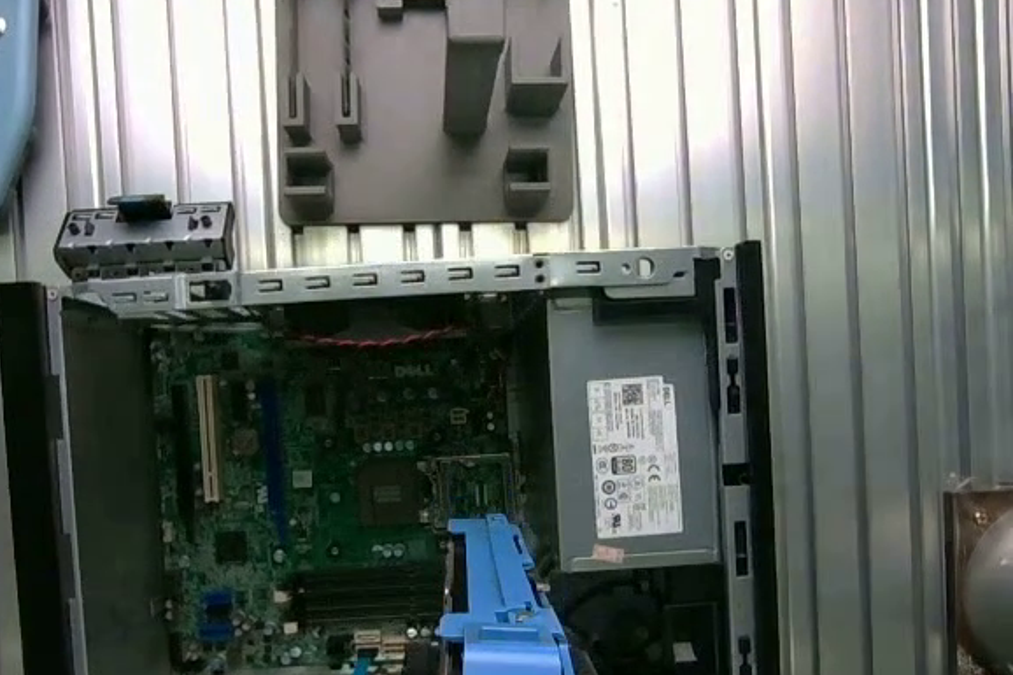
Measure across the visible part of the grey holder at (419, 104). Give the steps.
Physical size ≈ 20.4 cm
Opposite edges: (279, 102), (573, 102)
Apparent size = 573 − 279 = 294 px
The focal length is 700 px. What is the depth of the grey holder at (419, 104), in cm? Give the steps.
Depth = focal length × physical size ÷ apparent size = 700 × 20.4 ÷ 294 = 48.6 cm
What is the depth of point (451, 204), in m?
0.49
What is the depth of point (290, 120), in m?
0.46
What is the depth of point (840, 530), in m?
0.50
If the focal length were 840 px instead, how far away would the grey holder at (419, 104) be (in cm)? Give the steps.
Depth = focal length × physical size ÷ apparent size = 840 × 20.4 ÷ 294 = 58.3 cm
